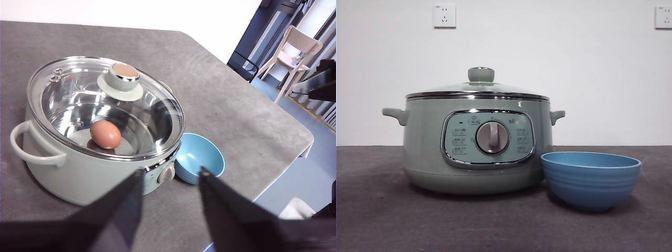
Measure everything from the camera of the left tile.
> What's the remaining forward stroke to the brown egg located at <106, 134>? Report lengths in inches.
Around 9.6 inches.
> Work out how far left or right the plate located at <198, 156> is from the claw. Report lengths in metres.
Right 0.058 metres.
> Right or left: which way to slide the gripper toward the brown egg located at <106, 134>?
Left.
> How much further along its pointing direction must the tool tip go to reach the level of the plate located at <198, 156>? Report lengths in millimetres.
Around 355 millimetres.
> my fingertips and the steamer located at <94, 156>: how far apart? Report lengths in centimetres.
Around 18.0 centimetres.
